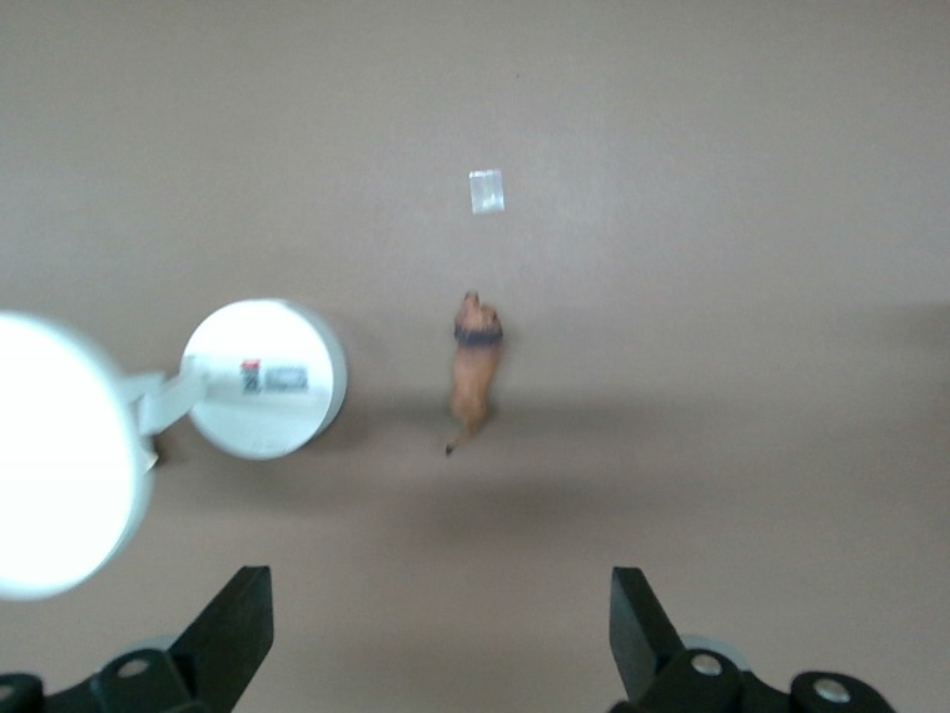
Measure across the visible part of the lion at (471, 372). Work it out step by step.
Real size ≈ 3.0 cm
Edge pixels: (453, 372), (494, 374)
Size in pixels = √((494 - 453)² + (374 - 372)²) = 41 px
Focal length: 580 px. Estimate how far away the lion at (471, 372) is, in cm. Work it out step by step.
Depth = focal length · real size / size in pixels = 580 · 3.0 / 41 = 42.4 cm
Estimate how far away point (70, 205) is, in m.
0.456
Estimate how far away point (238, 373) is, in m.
0.438
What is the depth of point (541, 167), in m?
0.427
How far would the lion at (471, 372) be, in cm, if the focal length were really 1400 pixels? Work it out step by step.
Depth = focal length · real size / size in pixels = 1400 · 3.0 / 41 = 102.4 cm
